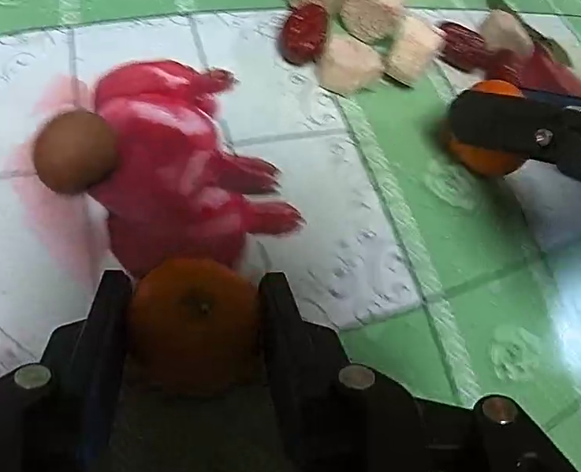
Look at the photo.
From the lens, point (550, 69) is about 0.227 m away.
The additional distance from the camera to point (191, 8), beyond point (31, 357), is 0.069 m.
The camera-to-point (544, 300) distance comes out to 0.159 m.
